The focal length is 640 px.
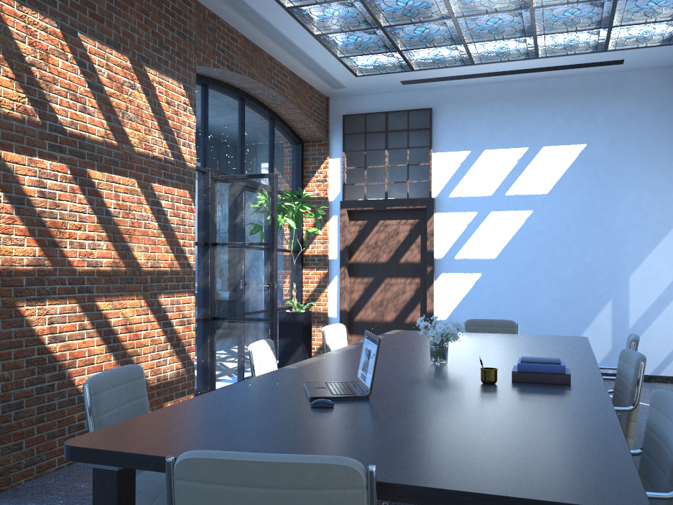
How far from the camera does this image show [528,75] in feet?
27.7

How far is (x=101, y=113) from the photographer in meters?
4.89

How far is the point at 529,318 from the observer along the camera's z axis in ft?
28.0

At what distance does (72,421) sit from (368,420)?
9.70ft

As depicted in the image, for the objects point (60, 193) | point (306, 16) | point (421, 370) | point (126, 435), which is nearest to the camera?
point (126, 435)

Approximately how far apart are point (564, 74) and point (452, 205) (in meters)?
2.24

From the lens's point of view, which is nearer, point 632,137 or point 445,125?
point 632,137

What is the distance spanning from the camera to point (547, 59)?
309 inches

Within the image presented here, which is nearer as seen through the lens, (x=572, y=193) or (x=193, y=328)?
(x=193, y=328)

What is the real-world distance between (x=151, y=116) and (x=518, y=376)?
3781 millimetres

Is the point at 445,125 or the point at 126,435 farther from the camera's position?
the point at 445,125

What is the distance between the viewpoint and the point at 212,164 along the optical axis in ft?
24.1

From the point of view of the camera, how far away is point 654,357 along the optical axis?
7995 millimetres

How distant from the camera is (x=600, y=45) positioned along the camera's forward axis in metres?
7.39

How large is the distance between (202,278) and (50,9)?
333cm

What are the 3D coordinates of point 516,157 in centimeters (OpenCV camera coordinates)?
(245, -129, 865)

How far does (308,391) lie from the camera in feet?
9.68

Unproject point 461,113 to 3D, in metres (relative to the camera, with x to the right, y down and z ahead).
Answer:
(1.75, -1.93, 8.92)

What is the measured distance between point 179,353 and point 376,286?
13.4ft

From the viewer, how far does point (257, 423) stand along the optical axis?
7.90 feet

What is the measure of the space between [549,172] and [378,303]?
298cm

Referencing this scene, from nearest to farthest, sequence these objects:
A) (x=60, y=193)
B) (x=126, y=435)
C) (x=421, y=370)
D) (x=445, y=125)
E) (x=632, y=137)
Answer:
(x=126, y=435) < (x=421, y=370) < (x=60, y=193) < (x=632, y=137) < (x=445, y=125)

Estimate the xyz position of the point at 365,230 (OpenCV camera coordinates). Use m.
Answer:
(0.44, -0.32, 9.40)
